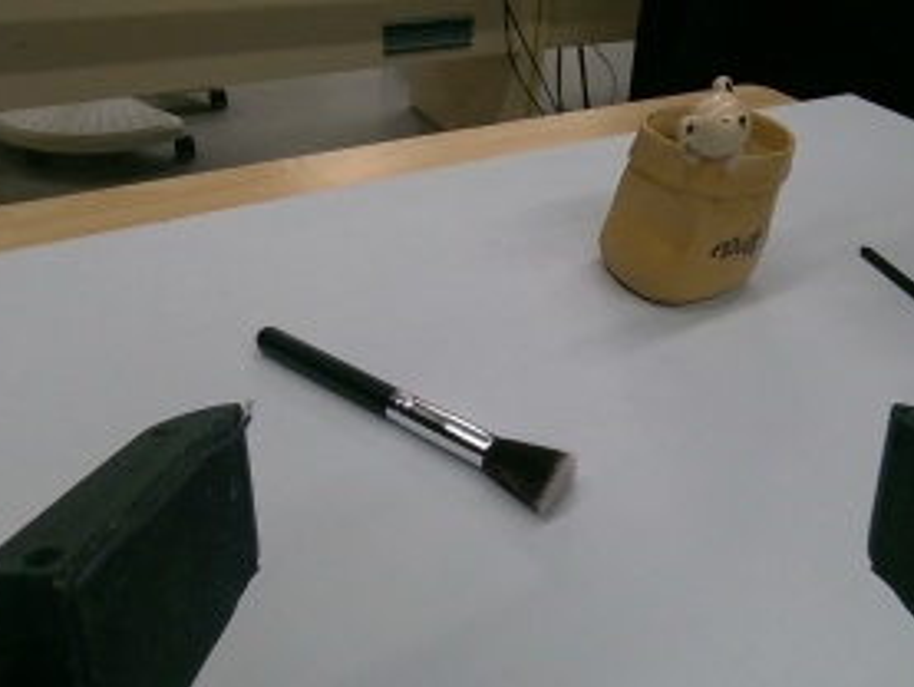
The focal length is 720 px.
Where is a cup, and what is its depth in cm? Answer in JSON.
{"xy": [684, 232], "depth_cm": 33.6}
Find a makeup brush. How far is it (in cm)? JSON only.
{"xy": [529, 470], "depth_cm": 25.4}
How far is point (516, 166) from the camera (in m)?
0.478
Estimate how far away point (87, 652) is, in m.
0.061
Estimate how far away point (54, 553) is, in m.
0.062
